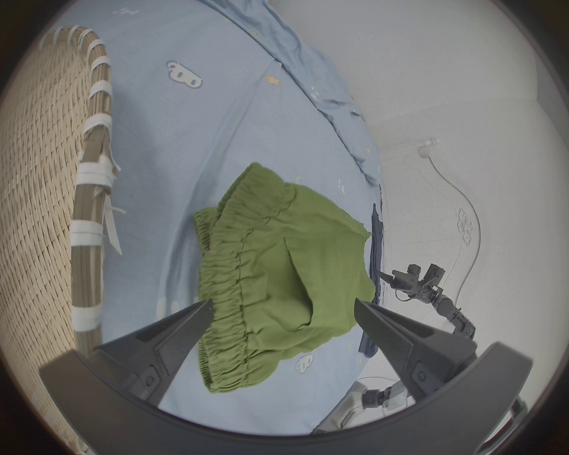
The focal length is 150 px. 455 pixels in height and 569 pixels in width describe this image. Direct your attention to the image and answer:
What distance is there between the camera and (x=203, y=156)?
134 mm

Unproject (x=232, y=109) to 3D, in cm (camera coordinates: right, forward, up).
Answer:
(-6.7, 16.2, 15.3)

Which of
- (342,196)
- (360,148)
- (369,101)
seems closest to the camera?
(342,196)

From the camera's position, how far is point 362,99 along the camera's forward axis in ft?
3.517

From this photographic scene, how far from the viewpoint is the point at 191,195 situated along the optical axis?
122mm

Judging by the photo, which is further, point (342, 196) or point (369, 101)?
point (369, 101)

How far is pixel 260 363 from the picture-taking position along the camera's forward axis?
10.6cm

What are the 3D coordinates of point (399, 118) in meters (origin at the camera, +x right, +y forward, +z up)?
(1.149, 1.101, 1.086)

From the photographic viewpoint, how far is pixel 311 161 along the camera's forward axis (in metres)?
0.297

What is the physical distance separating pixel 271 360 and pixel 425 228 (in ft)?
3.655

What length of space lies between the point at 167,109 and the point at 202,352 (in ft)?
0.747

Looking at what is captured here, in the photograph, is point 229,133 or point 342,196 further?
point 342,196

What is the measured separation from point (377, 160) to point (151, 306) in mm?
1004

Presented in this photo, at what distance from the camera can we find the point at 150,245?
0.093m

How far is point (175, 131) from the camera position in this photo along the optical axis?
0.112m

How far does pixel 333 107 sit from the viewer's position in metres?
0.399

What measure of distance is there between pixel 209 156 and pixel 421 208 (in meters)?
1.188

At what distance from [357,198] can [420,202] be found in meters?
0.705

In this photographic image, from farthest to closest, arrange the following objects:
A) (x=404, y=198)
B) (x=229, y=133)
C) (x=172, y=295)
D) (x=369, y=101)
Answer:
(x=369, y=101) → (x=404, y=198) → (x=229, y=133) → (x=172, y=295)

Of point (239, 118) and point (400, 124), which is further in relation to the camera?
point (400, 124)

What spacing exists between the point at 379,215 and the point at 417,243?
307 millimetres

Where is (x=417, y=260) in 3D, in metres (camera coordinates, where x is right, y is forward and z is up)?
(0.817, 0.747, -0.201)

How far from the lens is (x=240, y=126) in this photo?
0.563ft
